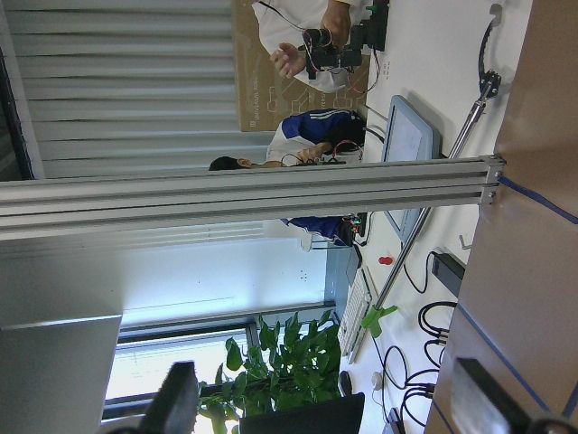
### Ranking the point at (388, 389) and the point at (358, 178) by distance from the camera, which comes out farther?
The point at (388, 389), it's more distant.

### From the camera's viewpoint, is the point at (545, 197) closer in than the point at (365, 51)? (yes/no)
Yes

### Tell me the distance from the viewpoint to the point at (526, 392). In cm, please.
About 57.2 cm.

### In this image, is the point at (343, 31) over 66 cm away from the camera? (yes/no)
Yes

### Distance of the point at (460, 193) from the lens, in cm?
57.7 cm or so.

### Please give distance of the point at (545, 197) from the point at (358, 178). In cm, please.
Around 22.7 cm, point to point.

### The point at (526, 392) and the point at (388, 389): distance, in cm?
~71.7 cm

